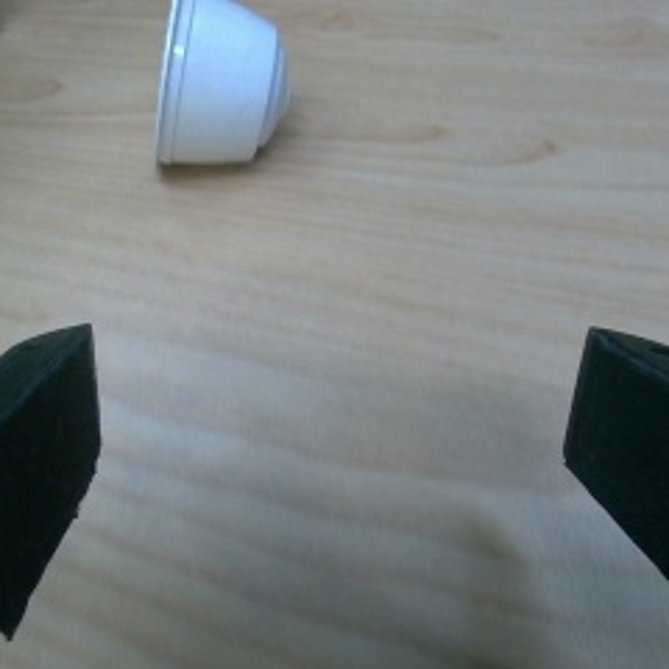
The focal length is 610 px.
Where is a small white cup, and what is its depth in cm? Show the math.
Location: (227, 76)
Edge pixels: (163, 82), (285, 82)
Span in the image = 285 − 163 = 122 px
True span ≈ 3.3 cm
Distance = focal length × true span ÷ span in the image = 610 × 3.3 ÷ 122 = 16.5 cm
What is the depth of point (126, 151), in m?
0.19
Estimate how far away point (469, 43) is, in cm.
21.3
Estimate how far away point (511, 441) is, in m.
0.13
